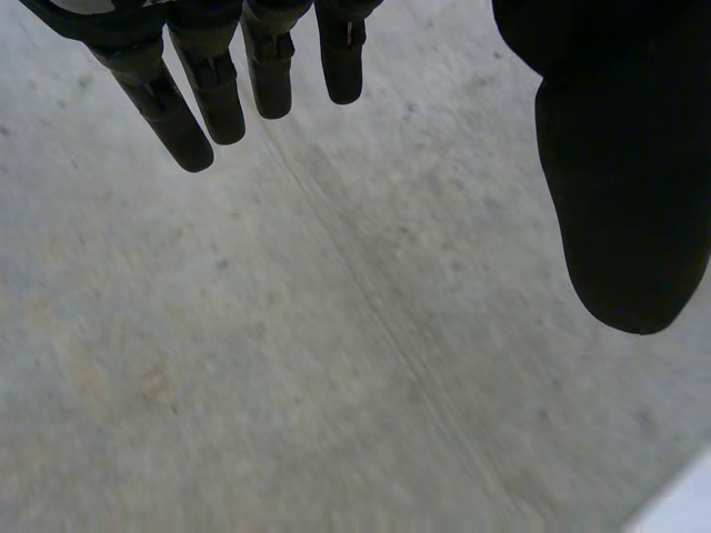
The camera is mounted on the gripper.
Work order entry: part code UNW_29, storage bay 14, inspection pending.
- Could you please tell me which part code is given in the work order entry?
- The part code is UNW_29.
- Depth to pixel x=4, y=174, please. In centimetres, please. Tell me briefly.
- It's about 47.9 cm away.
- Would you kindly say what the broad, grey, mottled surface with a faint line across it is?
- It appears to be a concrete floor.
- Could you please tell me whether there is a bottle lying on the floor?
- No, there is no bottle on the floor.
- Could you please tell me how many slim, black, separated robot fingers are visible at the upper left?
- There are four slim black fingers at the upper left.
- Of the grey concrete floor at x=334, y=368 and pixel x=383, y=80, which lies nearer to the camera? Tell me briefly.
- It's the grey concrete floor at x=334, y=368.
